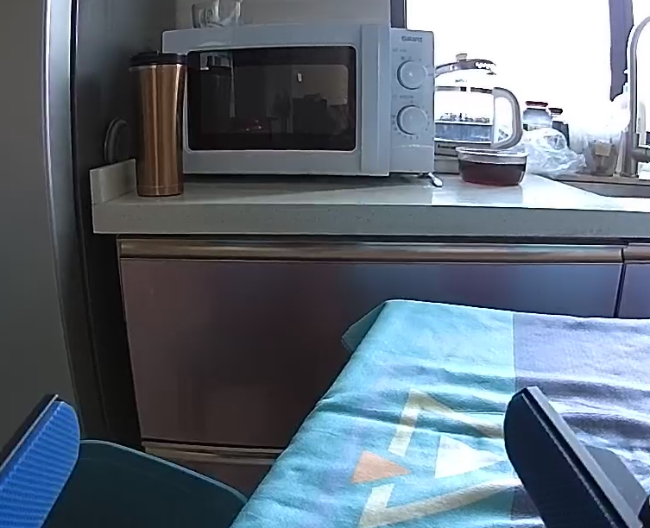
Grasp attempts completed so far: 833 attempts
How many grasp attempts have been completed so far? A total of 833 grasp attempts have been completed so far.
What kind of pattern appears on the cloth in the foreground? The cloth bears a geometric pattern that includes triangles.
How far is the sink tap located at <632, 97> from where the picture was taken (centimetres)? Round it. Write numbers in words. One hundred ten centimetres
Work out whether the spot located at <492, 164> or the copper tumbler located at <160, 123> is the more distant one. The spot located at <492, 164>
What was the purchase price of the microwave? The price of the microwave cannot be determined from the photo.
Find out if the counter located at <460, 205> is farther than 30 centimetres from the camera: Yep
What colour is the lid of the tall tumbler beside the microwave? The lid of the tumbler is black.
